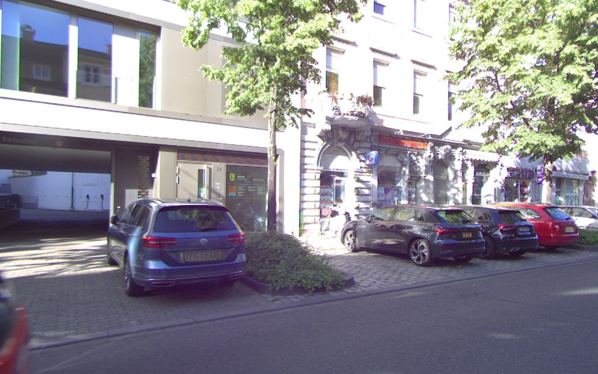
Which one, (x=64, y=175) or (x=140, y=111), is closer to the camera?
(x=140, y=111)

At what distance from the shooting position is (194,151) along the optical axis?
12134mm

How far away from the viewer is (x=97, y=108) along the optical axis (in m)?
10.5

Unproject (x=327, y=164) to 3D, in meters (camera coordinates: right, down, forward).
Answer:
(1.17, -0.90, 15.37)

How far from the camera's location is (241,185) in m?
33.9

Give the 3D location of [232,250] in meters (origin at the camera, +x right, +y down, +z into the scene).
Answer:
(-1.01, 0.92, 5.52)

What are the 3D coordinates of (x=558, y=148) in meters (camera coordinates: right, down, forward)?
(10.65, -1.51, 15.44)

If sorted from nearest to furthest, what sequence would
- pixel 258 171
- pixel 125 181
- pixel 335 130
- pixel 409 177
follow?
pixel 125 181, pixel 335 130, pixel 409 177, pixel 258 171

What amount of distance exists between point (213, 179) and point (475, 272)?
326 inches

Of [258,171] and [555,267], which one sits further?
[258,171]

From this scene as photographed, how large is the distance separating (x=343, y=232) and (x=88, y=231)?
9.29 m

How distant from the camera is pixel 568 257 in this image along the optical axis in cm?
1025

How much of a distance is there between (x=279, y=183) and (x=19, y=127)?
7.91 metres

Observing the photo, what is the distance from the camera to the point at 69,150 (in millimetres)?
13442

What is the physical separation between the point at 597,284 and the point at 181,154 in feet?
35.9

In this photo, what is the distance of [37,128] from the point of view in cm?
964

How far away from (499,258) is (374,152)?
678 centimetres

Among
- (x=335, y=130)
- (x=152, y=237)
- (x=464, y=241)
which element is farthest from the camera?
(x=335, y=130)

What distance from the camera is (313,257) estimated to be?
681 cm

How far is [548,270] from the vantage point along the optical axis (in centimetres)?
820

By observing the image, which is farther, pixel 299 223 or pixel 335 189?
pixel 335 189

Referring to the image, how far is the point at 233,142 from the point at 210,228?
7.55 meters

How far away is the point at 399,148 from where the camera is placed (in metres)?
17.4
